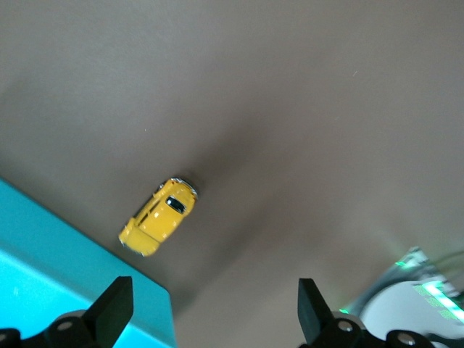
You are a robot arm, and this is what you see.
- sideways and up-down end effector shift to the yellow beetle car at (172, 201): 6.1 centimeters to the left, then 2.1 centimeters up
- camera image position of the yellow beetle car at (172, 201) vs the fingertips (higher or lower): higher
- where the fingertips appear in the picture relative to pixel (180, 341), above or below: above
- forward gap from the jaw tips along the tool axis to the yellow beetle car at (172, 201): 16.2 centimeters
